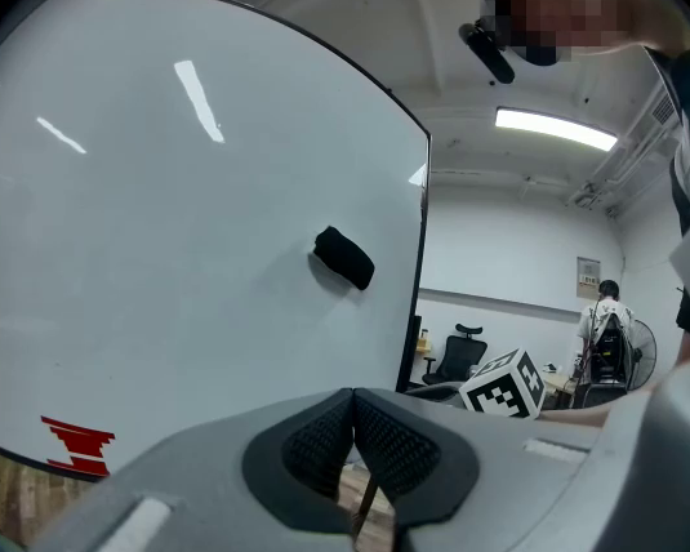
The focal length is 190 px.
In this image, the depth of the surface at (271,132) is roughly 26.3 cm.
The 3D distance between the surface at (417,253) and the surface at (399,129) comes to 34.4 cm.
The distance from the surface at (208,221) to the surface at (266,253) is 8.8 cm.
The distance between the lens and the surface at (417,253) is 49.3 cm.
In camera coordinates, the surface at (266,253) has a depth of 26.6 cm.
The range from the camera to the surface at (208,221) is 21.8 cm.
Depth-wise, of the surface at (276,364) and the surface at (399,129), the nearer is the surface at (276,364).
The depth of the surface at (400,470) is 5.4 cm.
